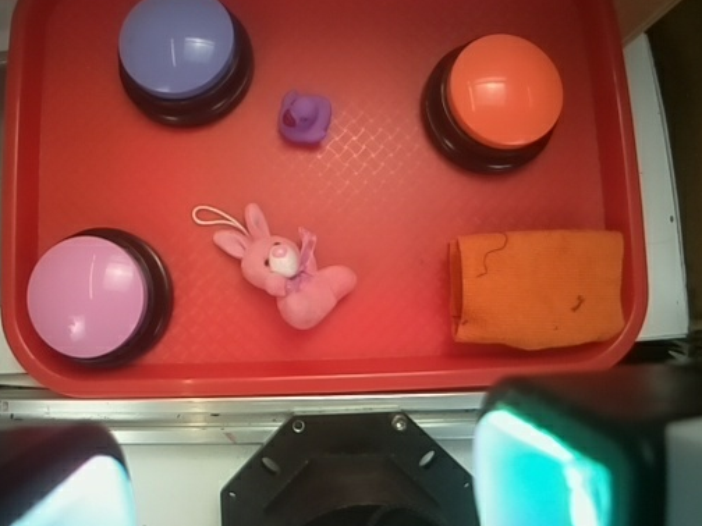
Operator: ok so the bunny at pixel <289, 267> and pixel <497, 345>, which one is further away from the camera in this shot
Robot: Pixel <497, 345>.
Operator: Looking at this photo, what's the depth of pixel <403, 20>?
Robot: 31.9 cm.
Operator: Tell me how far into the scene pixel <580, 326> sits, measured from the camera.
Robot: 28.3 cm.
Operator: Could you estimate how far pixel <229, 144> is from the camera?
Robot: 29.5 cm.
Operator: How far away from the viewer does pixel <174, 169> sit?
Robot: 28.9 cm.
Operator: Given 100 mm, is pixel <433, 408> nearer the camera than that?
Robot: No.
